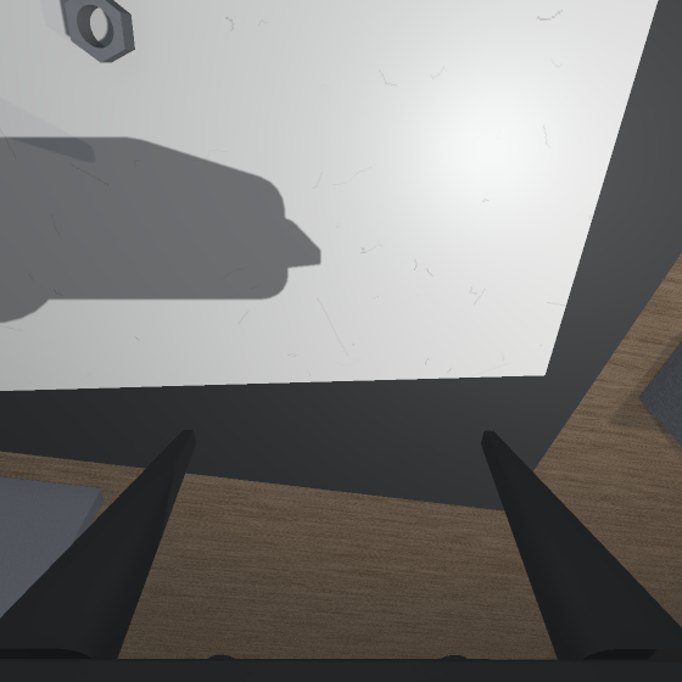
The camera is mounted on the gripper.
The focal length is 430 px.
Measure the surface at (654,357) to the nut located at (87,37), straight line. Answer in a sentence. The surface at (654,357) and the nut located at (87,37) are 51.4 inches apart.
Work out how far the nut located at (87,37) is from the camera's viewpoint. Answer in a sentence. Judging by eye, the nut located at (87,37) is 6.3 inches from the camera.
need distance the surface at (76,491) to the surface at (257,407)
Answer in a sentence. The 3D distance between the surface at (76,491) and the surface at (257,407) comes to 54.0 inches.
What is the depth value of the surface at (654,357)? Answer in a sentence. From where the picture was taken, the surface at (654,357) is about 43.1 inches away.
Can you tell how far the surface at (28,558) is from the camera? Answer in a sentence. Judging by eye, the surface at (28,558) is 45.2 inches from the camera.
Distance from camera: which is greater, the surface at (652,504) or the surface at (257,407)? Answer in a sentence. As for the surface at (652,504) and the surface at (257,407), the farther away is the surface at (652,504).
